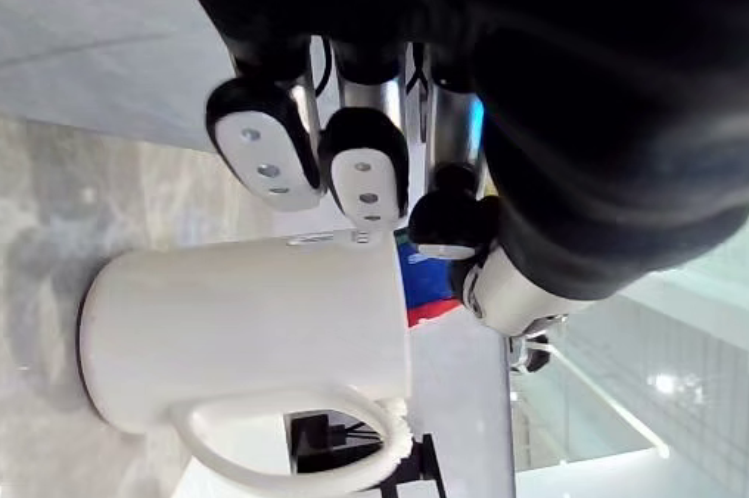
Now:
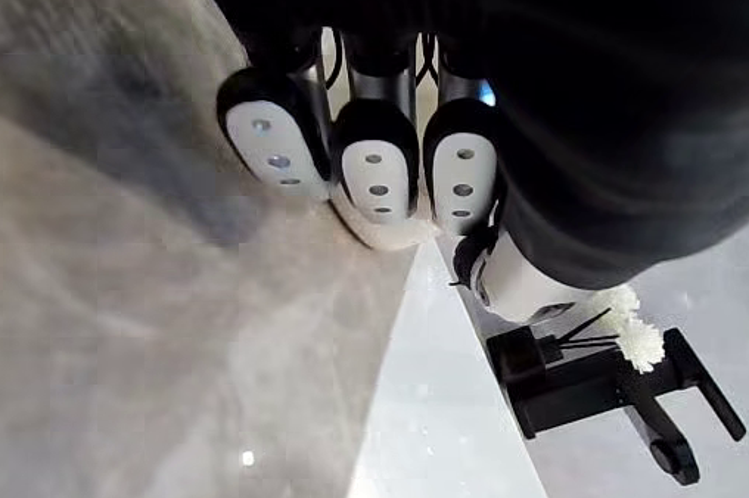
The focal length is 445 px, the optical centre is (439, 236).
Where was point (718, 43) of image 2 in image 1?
on the gripper
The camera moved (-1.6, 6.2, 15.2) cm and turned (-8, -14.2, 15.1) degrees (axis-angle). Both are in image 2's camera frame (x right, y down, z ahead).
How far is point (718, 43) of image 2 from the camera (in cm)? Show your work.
Match in image 1: it moves with the camera, so can't triangulate
Estimated depth: about 4.6 cm
